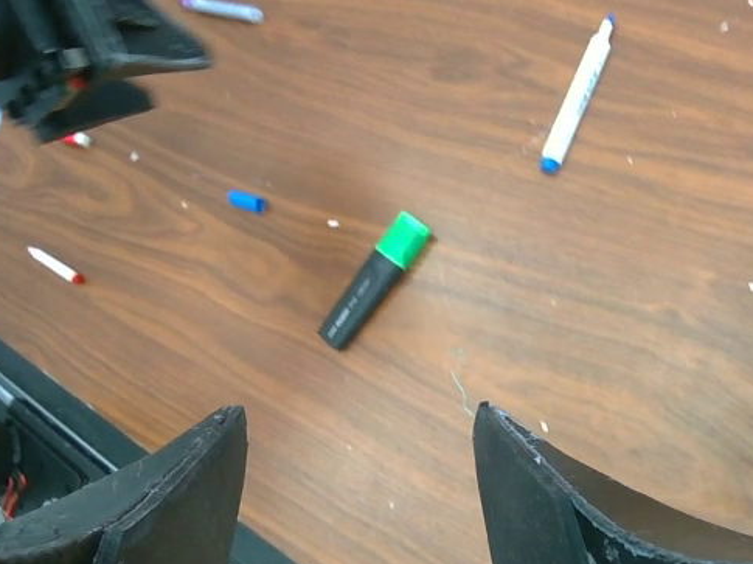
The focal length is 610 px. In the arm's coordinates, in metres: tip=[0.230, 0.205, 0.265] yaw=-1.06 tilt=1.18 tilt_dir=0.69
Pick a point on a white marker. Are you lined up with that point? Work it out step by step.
White marker: at (596, 52)
Where the gripper would land if it went straight down: (531, 473)
Error right in the image ≈ 0.066 m
Error up in the image ≈ 0.269 m
Image right, in the arm's axes = (cos(yaw), sin(yaw)) = (cos(-1.06), sin(-1.06)) = (0.489, -0.872)
Image up, in the arm's axes = (-sin(yaw), cos(yaw)) = (0.872, 0.489)
Move = error right * image right + error up * image up = 0.066 * (0.489, -0.872) + 0.269 * (0.872, 0.489) = (0.267, 0.074) m
Goal = tip + move = (0.230, 0.205) + (0.267, 0.074) = (0.497, 0.279) m
Distance to move = sqrt(0.267^2 + 0.074^2) = 0.277 m
Lined up (within 0.02 m)? 0.277 >= 0.02, so no
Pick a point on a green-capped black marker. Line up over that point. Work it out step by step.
Green-capped black marker: at (407, 233)
Where the gripper would land if it went straight down: (531, 473)
Error right in the image ≈ -0.067 m
Error up in the image ≈ 0.161 m
Image right, in the arm's axes = (cos(yaw), sin(yaw)) = (cos(-1.06), sin(-1.06)) = (0.489, -0.872)
Image up, in the arm's axes = (-sin(yaw), cos(yaw)) = (0.872, 0.489)
Move = error right * image right + error up * image up = -0.067 * (0.489, -0.872) + 0.161 * (0.872, 0.489) = (0.108, 0.137) m
Goal = tip + move = (0.230, 0.205) + (0.108, 0.137) = (0.338, 0.342) m
Distance to move = sqrt(0.108^2 + 0.137^2) = 0.174 m
Lined up already (within 0.02 m)? 0.174 >= 0.02, so no
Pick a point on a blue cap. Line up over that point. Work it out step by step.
Blue cap: at (242, 199)
Where the gripper would land if it went straight down: (531, 473)
Error right in the image ≈ -0.207 m
Error up in the image ≈ 0.220 m
Image right, in the arm's axes = (cos(yaw), sin(yaw)) = (cos(-1.06), sin(-1.06)) = (0.489, -0.872)
Image up, in the arm's axes = (-sin(yaw), cos(yaw)) = (0.872, 0.489)
Move = error right * image right + error up * image up = -0.207 * (0.489, -0.872) + 0.220 * (0.872, 0.489) = (0.091, 0.288) m
Goal = tip + move = (0.230, 0.205) + (0.091, 0.288) = (0.321, 0.493) m
Distance to move = sqrt(0.091^2 + 0.288^2) = 0.302 m
Lined up already (within 0.02 m)? 0.302 >= 0.02, so no
